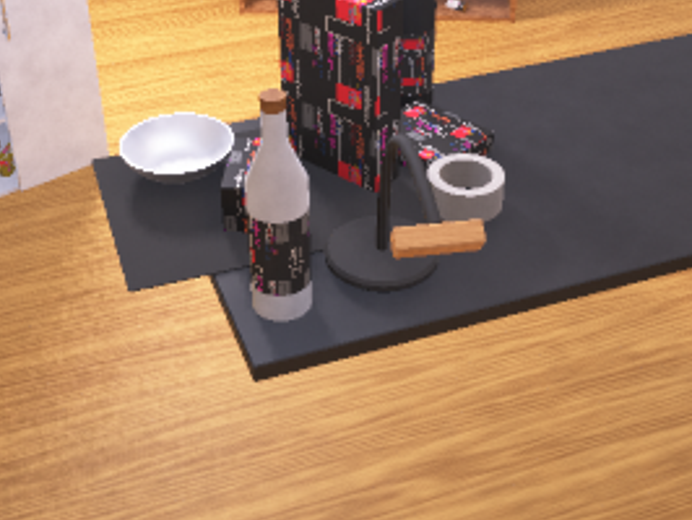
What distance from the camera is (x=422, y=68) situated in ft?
5.59

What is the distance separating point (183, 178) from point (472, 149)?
0.43m

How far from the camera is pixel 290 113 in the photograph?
5.299 feet

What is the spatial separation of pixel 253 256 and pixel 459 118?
51.2 centimetres

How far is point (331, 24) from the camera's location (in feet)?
4.81

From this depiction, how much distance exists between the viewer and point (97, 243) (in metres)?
2.54

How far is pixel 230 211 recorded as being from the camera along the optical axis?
1.48 meters

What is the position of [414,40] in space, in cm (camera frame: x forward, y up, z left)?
(166.8, 34.2, -10.8)

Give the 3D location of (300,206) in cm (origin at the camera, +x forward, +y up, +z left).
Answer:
(127.0, 6.3, 5.4)

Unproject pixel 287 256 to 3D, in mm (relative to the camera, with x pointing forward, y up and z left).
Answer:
(1301, 6, 70)

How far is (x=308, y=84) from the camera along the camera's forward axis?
1557mm

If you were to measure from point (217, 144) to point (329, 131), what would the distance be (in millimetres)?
188

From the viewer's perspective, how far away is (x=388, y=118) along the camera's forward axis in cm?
152.5

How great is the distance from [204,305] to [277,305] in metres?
1.04

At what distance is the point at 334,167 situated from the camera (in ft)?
5.28

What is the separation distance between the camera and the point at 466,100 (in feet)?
5.90
